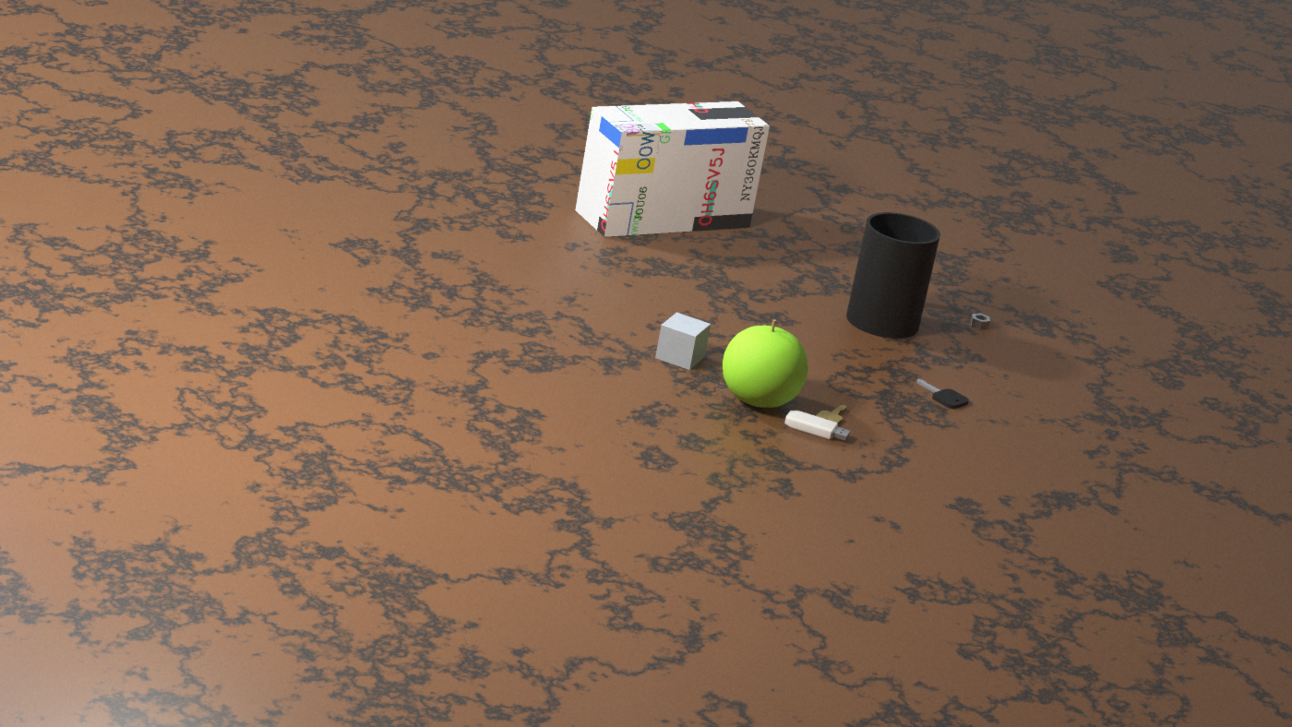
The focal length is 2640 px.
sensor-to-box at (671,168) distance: 2.45 m
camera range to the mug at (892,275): 2.32 m
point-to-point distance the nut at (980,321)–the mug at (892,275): 0.12 m
